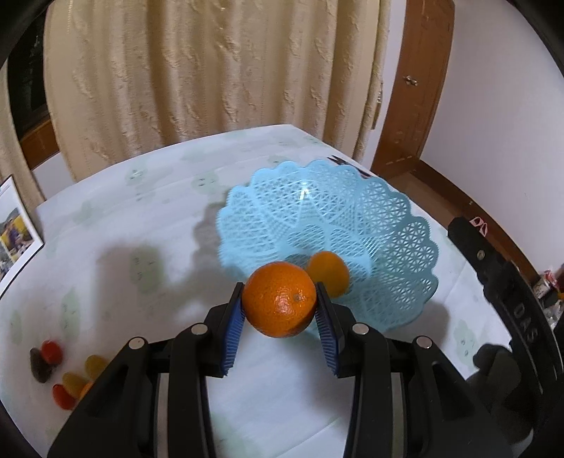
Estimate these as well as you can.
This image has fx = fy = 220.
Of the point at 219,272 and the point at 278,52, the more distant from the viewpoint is the point at 278,52.
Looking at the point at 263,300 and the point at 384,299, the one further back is the point at 384,299.
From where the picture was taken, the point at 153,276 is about 200 mm away.
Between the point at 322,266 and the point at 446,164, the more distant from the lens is the point at 446,164.
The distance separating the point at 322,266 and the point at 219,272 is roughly 102 mm.
